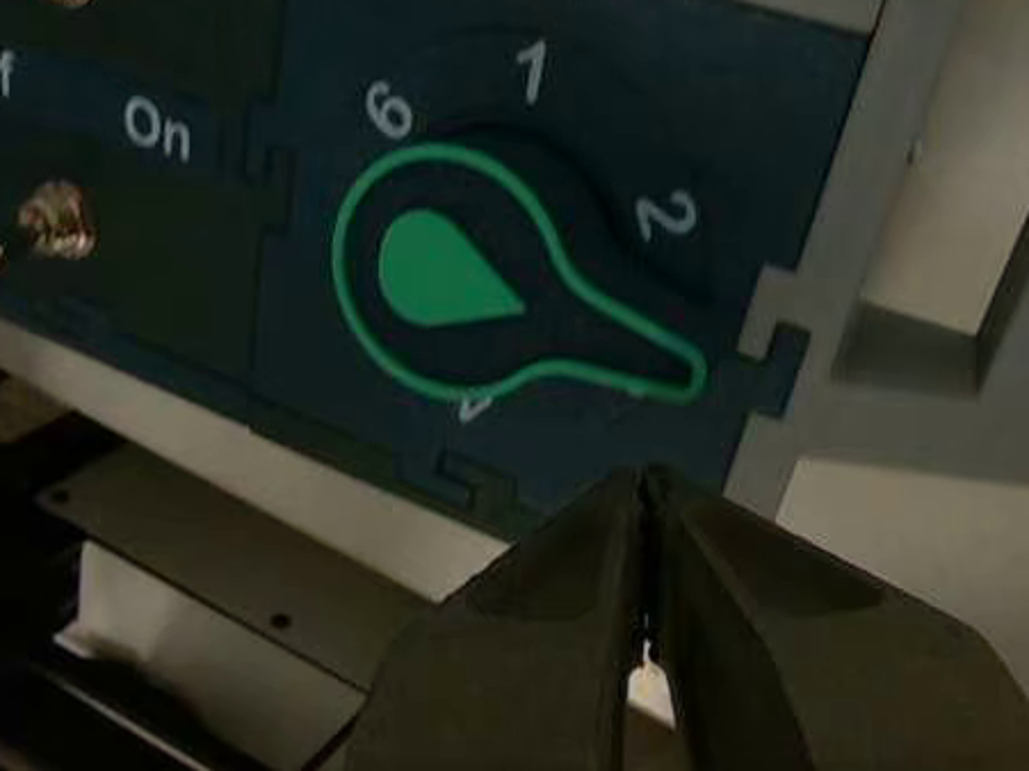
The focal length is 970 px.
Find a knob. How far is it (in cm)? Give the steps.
Pixel: (482, 288)
Endpoints: (518, 389), (520, 168)
Size in pixels = √((520 − 518)² + (389 − 168)²) = 221 px
Actual size ≈ 3.5 cm
Distance from the camera = focal length × actual size / size in pixels = 970 × 3.5 / 221 = 15.4 cm
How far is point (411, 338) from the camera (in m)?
0.160
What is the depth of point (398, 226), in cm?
15.3
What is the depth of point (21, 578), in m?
0.416
